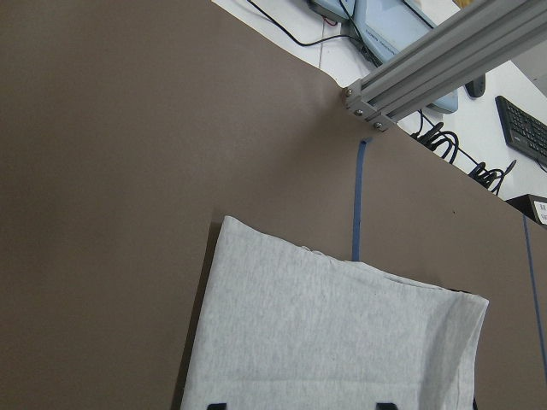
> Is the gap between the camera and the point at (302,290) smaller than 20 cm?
No.
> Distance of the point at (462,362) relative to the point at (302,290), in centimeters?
24.4 cm.
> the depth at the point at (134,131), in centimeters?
30.3 cm.
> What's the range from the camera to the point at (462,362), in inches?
18.0 in.
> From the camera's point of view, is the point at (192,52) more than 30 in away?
No.
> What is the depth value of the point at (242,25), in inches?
16.0 in.
